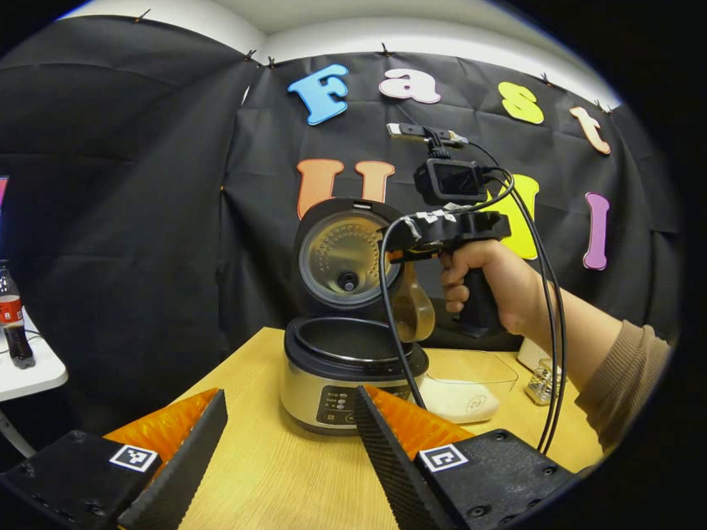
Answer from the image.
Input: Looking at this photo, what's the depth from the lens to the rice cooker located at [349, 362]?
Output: Approximately 30.1 centimetres.
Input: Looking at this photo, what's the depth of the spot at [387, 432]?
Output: Approximately 9.3 centimetres.
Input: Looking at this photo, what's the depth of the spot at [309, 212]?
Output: Approximately 41.7 centimetres.
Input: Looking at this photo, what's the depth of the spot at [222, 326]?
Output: Approximately 81.1 centimetres.
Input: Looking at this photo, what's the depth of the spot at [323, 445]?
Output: Approximately 28.2 centimetres.
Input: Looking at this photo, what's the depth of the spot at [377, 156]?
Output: Approximately 77.9 centimetres.
